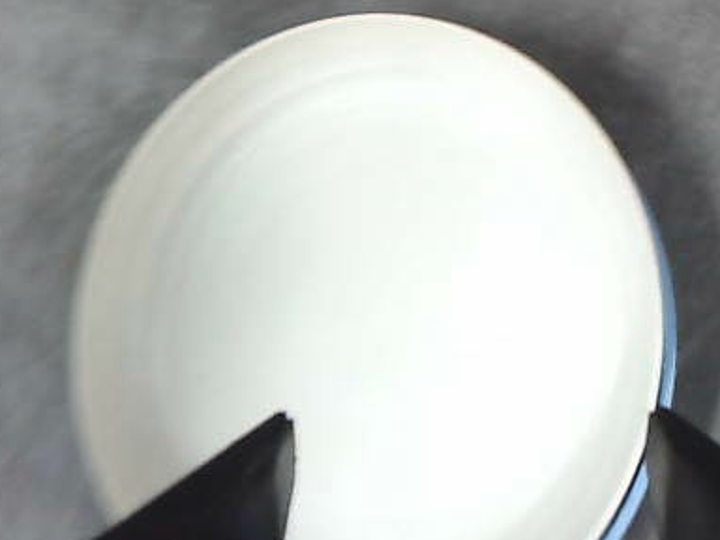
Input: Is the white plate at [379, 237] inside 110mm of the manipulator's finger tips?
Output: no
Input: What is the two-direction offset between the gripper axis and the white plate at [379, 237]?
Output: 31mm left and 34mm down
